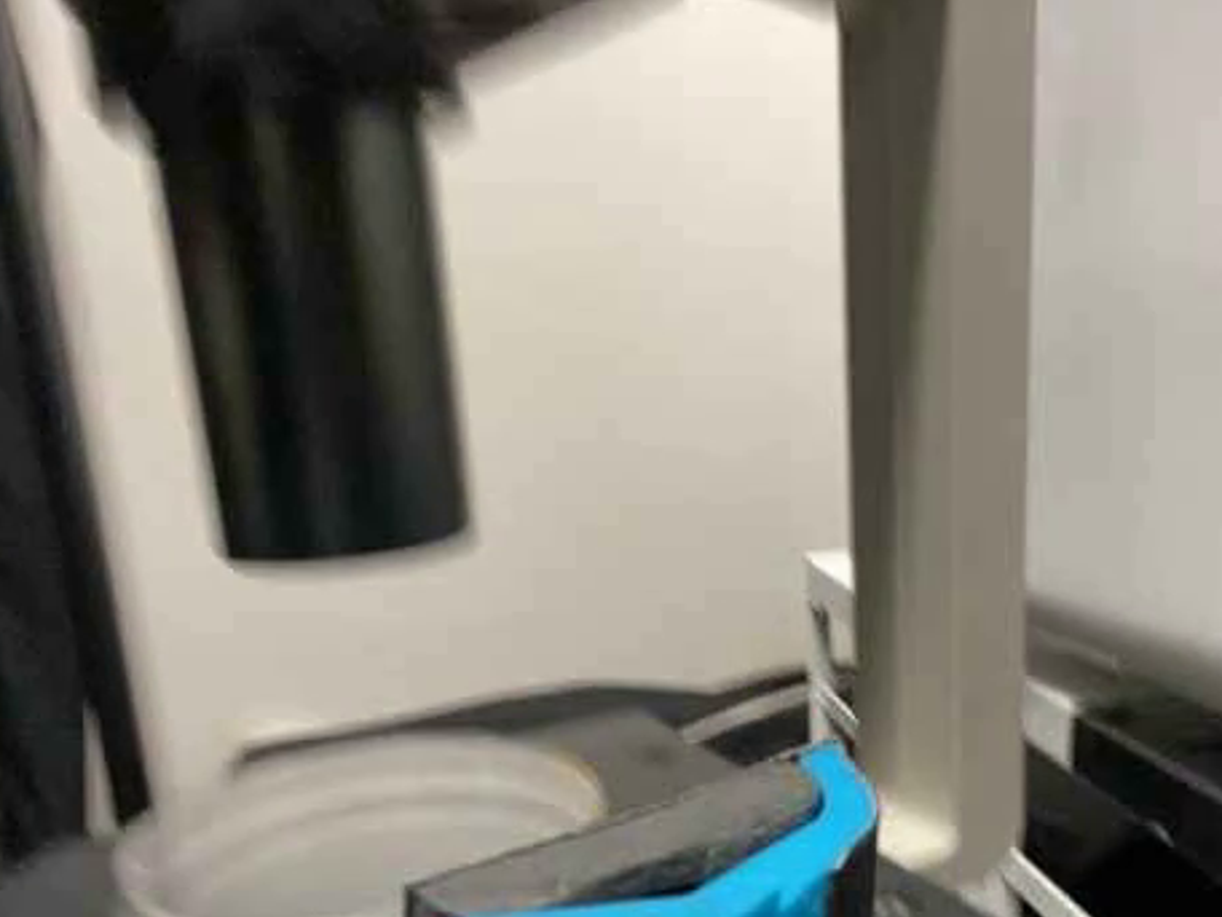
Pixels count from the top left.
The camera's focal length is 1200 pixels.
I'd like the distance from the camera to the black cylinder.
0.171 m or so.
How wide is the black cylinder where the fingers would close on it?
Best guess: 0.037 m.
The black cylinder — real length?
Estimated 0.065 m.
